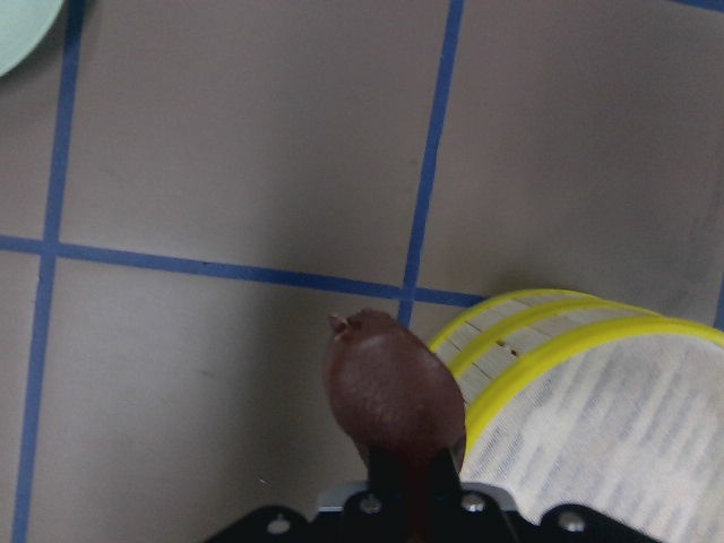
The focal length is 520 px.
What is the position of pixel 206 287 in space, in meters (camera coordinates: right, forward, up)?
(-0.109, 0.356, -0.012)

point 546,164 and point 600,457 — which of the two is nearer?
point 600,457

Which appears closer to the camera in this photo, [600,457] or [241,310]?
[600,457]

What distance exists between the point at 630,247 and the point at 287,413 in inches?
10.94

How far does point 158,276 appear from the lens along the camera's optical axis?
0.35m

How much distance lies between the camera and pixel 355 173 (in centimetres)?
35.9

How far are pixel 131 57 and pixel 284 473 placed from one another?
0.30m

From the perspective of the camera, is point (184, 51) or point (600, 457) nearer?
point (600, 457)

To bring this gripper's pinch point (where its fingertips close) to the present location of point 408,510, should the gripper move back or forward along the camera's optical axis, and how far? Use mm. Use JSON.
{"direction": "back", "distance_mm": 19}

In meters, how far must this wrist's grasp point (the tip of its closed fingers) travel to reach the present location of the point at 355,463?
0.23

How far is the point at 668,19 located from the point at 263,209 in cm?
31.8

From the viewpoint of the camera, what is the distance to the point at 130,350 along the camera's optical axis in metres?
0.35

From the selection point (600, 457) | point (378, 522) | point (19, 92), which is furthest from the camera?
point (19, 92)

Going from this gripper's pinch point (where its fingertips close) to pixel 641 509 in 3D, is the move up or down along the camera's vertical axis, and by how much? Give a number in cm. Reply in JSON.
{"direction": "down", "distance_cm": 8.4}

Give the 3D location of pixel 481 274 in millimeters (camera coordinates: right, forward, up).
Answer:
(82, 376, -3)

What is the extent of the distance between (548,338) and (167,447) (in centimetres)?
26.4

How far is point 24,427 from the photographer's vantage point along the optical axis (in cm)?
35.1

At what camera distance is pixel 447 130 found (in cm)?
36.3

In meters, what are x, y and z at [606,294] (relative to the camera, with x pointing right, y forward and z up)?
(0.178, 0.388, -0.018)

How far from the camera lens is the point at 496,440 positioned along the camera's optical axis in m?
0.30

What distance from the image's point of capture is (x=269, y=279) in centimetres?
36.0

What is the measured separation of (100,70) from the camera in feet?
1.10

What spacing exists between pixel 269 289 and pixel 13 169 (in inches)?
7.10

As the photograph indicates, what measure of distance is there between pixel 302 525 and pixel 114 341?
290mm

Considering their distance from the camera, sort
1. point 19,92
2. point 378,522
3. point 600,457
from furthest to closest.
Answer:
point 19,92
point 600,457
point 378,522

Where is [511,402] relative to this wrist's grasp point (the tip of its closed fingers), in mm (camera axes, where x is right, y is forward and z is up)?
(70, 134, -16)

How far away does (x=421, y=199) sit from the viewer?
36.6cm
